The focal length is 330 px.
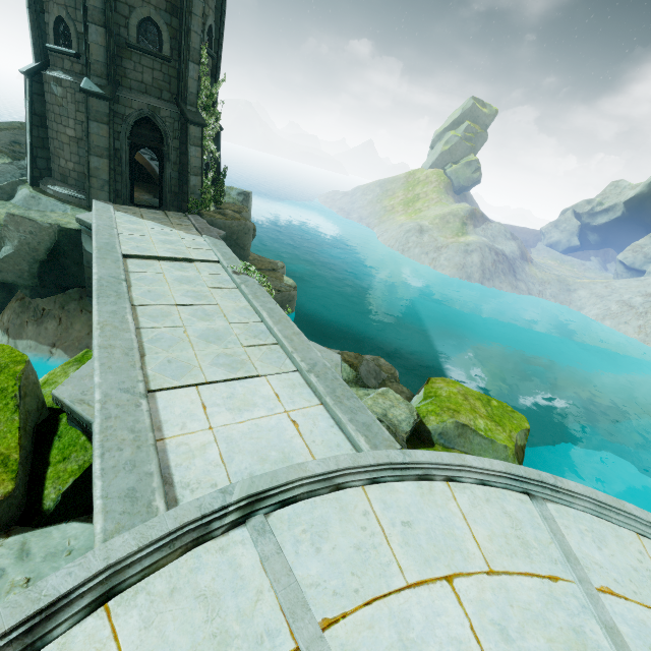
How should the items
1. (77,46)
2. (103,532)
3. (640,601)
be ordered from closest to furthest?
1. (103,532)
2. (640,601)
3. (77,46)

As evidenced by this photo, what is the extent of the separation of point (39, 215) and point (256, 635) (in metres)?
14.6

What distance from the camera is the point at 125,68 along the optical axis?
40.3 ft

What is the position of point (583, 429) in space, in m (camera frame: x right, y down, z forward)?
(19.27, 7.79, 24.33)

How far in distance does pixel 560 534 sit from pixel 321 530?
12.0 feet

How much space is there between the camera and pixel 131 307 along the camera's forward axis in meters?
7.07

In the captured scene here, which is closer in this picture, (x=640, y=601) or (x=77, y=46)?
(x=640, y=601)

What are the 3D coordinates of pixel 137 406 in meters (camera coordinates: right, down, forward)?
(-2.75, 1.18, 4.77)

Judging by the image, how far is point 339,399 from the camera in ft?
19.9

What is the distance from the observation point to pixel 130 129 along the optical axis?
1317cm

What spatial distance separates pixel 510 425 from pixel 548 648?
316 inches

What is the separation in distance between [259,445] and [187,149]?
46.2ft

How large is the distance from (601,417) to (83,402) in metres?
38.7

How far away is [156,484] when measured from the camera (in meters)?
3.84

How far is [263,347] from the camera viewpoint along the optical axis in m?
7.32

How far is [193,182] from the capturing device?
49.1ft

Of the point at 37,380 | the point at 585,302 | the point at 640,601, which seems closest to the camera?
the point at 640,601

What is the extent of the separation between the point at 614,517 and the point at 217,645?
622 centimetres

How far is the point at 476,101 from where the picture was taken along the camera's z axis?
62.2m

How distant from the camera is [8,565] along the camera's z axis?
3.47 metres

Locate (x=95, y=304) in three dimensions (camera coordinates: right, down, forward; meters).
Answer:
(-4.78, -0.43, 6.75)

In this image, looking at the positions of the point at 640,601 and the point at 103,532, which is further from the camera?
the point at 640,601

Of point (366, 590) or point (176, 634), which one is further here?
point (366, 590)
